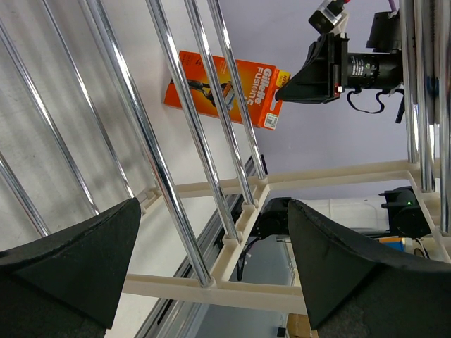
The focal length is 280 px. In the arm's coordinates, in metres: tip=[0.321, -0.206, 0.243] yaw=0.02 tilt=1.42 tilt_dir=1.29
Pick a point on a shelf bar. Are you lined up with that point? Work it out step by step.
Shelf bar: pixel (17, 61)
Where the gripper would land if it went straight down: (176, 208)
Offset right in the picture ≈ -0.030 m
Offset up in the picture ≈ 0.163 m
Picture right, in the arm's axes = (cos(yaw), sin(yaw)) = (cos(0.02), sin(0.02)) = (1.000, 0.020)
Picture up, in the arm's axes = (-sin(yaw), cos(yaw)) = (-0.020, 1.000)
Move = offset right × picture right + offset up × picture up = -0.030 × (1.000, 0.020) + 0.163 × (-0.020, 1.000) = (-0.033, 0.162) m
Target = tip + move = (0.321, -0.206) + (-0.033, 0.162) = (0.288, -0.044) m
Length of the move = √((-0.033)² + 0.162²) = 0.165 m
Lined up (within 0.02 m)? 0.165 ≥ 0.02, so no
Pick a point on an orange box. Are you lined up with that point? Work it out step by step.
Orange box: pixel (262, 79)
Where the gripper would land if it went straight down: (176, 208)
Offset right in the picture ≈ 0.217 m
Offset up in the picture ≈ 0.255 m
Picture right, in the arm's axes = (cos(yaw), sin(yaw)) = (cos(0.02), sin(0.02)) = (1.000, 0.020)
Picture up, in the arm's axes = (-sin(yaw), cos(yaw)) = (-0.020, 1.000)
Move = offset right × picture right + offset up × picture up = 0.217 × (1.000, 0.020) + 0.255 × (-0.020, 1.000) = (0.212, 0.259) m
Target = tip + move = (0.321, -0.206) + (0.212, 0.259) = (0.533, 0.053) m
Length of the move = √(0.212² + 0.259²) = 0.335 m
Lined up (within 0.02 m)? 0.335 ≥ 0.02, so no
